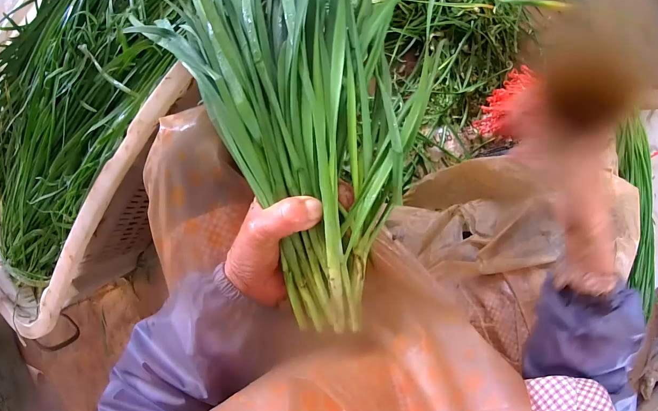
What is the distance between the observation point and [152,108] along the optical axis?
0.318m

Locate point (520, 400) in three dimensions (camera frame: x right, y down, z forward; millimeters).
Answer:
(138, 136, 175)

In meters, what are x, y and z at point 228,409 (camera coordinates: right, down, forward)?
(-0.069, 0.135, 0.181)

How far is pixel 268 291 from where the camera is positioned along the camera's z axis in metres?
0.262

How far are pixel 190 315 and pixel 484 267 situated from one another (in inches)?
13.07

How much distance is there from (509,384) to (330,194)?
7.58 inches

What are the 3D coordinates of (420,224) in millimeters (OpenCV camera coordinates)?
(148, 29, 521)

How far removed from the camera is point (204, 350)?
21.8 centimetres

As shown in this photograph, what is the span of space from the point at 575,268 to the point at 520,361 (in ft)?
0.555

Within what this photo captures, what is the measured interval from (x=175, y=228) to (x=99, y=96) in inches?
10.75

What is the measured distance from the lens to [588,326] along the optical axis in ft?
0.652

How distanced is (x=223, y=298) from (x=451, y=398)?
18.3cm

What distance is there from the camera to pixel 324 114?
9.22 inches

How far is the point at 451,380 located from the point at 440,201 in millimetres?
414

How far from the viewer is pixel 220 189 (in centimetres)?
27.7

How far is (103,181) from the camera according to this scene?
1.019 feet

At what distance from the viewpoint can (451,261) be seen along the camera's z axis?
436 millimetres

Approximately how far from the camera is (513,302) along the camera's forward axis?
0.331m
